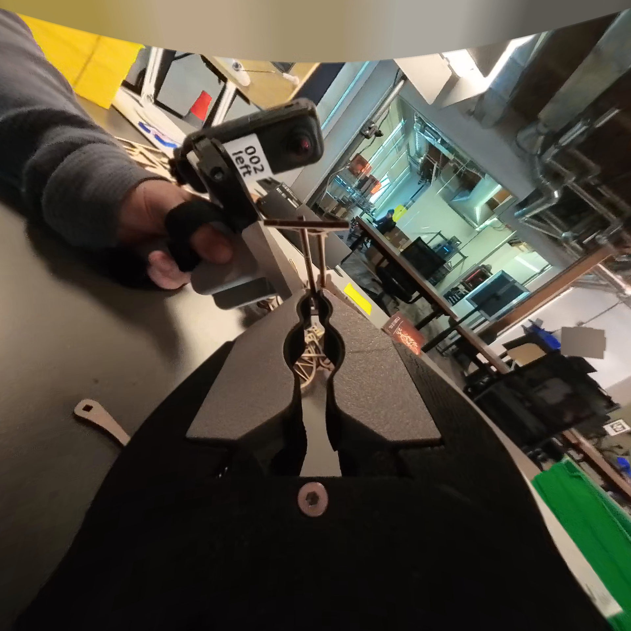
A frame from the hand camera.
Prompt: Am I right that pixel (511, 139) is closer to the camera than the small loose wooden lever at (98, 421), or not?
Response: nope

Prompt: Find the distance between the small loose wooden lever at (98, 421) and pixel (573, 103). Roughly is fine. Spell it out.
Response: four hundred thirty-six centimetres

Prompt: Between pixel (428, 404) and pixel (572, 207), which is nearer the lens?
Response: pixel (428, 404)

